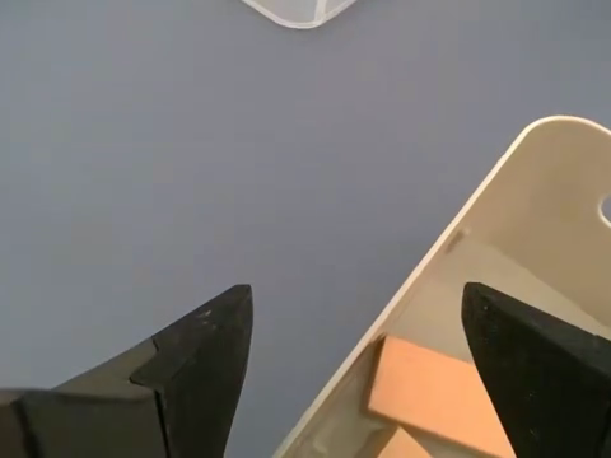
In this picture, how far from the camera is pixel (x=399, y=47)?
about 26.1 centimetres
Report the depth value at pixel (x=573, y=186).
about 15.4 centimetres
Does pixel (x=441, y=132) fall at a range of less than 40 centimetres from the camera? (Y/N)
Y
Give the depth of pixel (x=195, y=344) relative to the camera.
about 6.9 centimetres
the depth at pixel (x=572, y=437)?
about 6.5 centimetres
